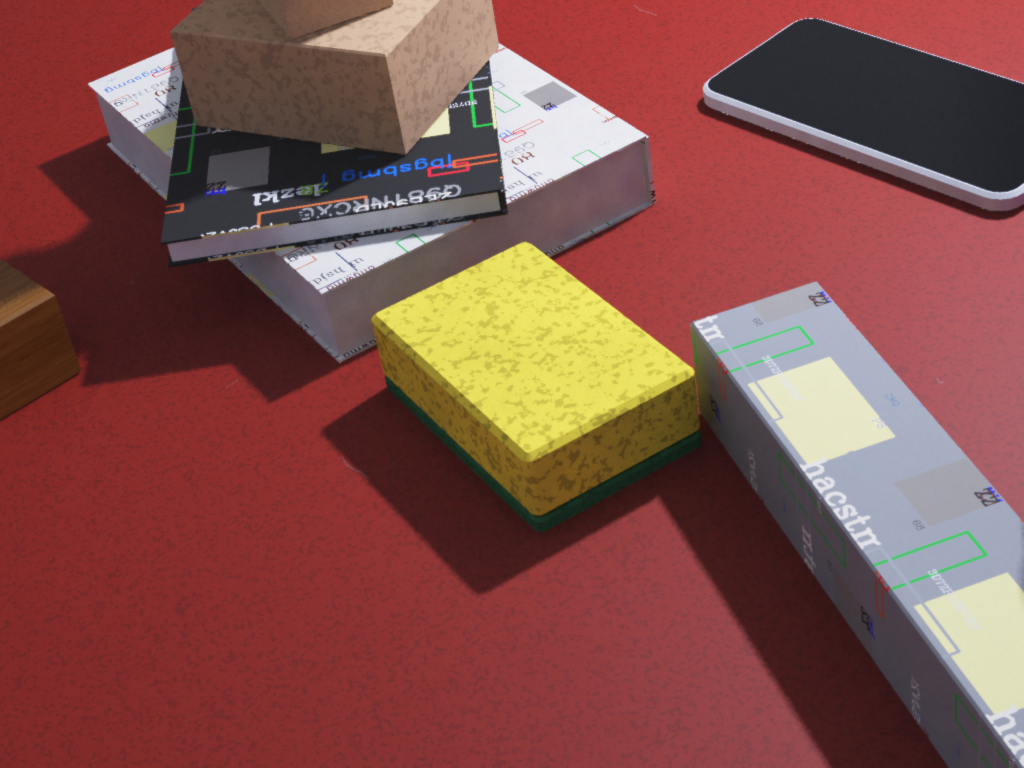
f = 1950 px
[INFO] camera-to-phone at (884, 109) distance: 0.75 m
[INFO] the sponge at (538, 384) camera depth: 0.61 m
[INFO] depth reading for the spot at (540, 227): 0.71 m
